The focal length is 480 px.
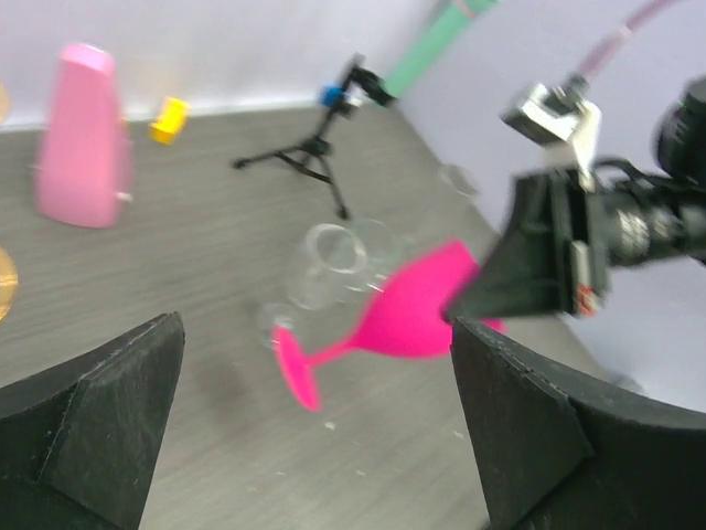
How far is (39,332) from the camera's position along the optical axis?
46.9 cm

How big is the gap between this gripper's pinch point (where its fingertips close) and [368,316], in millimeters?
238

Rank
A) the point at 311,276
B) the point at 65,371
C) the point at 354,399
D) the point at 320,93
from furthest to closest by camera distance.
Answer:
the point at 320,93, the point at 354,399, the point at 311,276, the point at 65,371

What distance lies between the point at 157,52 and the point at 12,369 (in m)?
0.45

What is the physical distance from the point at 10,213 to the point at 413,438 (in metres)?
0.55

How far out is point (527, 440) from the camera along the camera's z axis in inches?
3.77

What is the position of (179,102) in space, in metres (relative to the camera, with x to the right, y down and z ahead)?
(-0.267, -0.249, 0.713)

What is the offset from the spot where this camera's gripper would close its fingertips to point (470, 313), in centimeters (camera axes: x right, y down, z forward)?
(9.7, 1.6, 20.1)

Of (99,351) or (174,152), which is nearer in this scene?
(99,351)

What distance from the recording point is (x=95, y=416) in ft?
0.29

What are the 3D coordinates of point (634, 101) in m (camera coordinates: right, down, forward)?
(0.423, -0.246, 0.738)

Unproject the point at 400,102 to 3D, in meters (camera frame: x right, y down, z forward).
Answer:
(0.103, -0.356, 1.050)

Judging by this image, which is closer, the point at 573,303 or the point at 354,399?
the point at 573,303

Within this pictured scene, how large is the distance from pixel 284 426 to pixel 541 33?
74.1cm

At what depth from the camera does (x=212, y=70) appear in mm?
725

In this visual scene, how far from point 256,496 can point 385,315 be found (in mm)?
255

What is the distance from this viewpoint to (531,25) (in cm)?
81.6

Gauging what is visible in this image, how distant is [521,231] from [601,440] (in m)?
0.28

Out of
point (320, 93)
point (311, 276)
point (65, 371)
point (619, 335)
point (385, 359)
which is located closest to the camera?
point (65, 371)

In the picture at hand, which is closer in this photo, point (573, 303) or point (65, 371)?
point (65, 371)

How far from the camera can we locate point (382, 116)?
0.98m

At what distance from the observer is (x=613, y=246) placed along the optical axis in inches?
12.97

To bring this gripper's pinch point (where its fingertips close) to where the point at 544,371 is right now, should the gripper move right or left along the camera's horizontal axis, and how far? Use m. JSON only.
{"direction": "right", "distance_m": 0.051}

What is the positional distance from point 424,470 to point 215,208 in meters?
0.44

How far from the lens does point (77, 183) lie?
1.660ft

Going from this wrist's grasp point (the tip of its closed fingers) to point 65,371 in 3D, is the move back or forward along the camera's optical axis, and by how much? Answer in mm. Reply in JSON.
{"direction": "back", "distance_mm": 55}

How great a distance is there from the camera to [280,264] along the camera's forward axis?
2.155 feet
